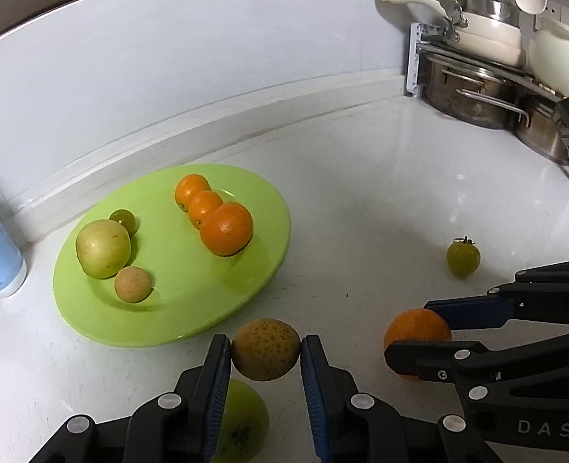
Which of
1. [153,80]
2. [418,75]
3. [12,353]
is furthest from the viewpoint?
[418,75]

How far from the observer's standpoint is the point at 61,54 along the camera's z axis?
0.226m

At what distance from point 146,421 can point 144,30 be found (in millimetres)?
372

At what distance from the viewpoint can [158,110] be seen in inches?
13.37

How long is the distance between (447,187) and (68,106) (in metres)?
0.442

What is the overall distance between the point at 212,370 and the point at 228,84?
38.4 centimetres

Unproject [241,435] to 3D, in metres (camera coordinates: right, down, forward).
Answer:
(-0.019, 0.094, 0.119)

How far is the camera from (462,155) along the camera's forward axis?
388 millimetres

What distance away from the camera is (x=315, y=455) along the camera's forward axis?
0.137m

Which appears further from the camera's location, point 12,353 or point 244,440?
point 12,353

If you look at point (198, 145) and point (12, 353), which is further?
point (198, 145)

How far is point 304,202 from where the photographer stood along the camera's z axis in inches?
12.04

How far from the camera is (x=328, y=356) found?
18.5 centimetres

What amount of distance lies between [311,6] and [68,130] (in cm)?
37.5

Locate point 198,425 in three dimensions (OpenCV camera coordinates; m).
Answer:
(-0.021, 0.048, 0.063)

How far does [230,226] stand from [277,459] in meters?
0.163

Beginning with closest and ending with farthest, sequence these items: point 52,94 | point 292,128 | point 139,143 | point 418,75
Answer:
point 52,94, point 139,143, point 292,128, point 418,75

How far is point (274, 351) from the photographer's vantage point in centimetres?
11.0

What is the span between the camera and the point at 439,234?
26.6 centimetres

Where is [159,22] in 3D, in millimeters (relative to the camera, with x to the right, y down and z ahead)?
(-137, -248, 277)

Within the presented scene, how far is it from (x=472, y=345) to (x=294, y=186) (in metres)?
0.251

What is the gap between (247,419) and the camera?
0.123 meters

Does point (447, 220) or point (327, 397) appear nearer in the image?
point (327, 397)
